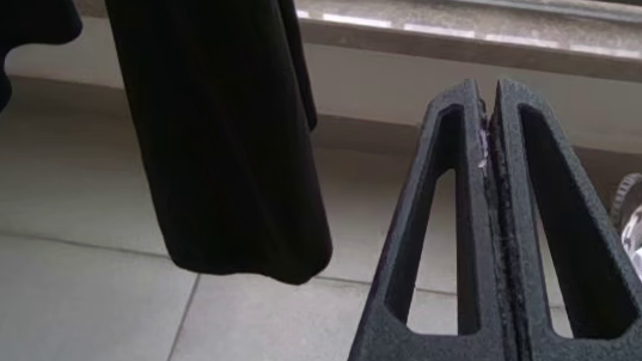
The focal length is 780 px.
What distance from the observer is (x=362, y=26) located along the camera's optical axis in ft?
3.552

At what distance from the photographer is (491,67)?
42.74 inches

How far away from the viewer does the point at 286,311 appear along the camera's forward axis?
1.142 m

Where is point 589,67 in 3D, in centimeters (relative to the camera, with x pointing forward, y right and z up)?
(104.8, 37.6, 15.9)

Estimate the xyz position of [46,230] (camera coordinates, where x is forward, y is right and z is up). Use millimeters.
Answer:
(1246, -415, -73)

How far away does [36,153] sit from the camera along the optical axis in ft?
4.381

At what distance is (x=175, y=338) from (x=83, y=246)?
0.220 meters

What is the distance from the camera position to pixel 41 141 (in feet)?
4.425

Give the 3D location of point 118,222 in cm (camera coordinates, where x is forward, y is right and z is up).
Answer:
(124.7, -30.8, -6.3)

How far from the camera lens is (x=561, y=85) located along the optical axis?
1.094 m

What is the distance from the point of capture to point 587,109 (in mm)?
1121

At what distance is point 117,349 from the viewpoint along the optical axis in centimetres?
112.1

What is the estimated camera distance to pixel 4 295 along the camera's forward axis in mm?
1183
